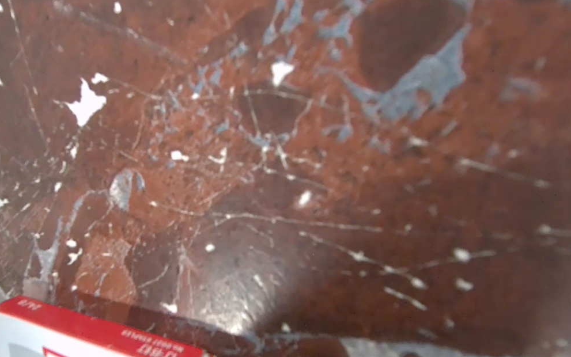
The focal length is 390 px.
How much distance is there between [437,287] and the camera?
8.2 centimetres

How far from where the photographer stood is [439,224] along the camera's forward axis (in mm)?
80

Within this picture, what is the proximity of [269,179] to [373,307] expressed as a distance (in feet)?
0.11

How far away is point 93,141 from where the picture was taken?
96 millimetres

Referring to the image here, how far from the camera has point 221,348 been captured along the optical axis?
96 mm

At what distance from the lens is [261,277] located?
0.09 m

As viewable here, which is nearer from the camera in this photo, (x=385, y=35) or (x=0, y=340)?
(x=385, y=35)

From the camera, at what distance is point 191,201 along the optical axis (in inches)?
3.60

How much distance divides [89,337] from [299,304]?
0.06 m

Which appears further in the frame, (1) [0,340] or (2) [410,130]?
(1) [0,340]

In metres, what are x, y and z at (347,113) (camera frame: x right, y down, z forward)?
(0.011, -0.011, 0.080)

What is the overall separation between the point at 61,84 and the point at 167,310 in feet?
0.21

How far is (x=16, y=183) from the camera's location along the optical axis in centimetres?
10.5

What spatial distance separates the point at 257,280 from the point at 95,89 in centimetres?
6.1

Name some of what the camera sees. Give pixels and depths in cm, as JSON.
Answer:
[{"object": "marble", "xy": [503, 151], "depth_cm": 7.6}]

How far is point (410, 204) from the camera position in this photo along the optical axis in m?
0.08

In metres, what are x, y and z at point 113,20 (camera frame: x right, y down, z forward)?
(-0.042, -0.036, 0.089)

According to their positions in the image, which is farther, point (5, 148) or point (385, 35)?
point (5, 148)
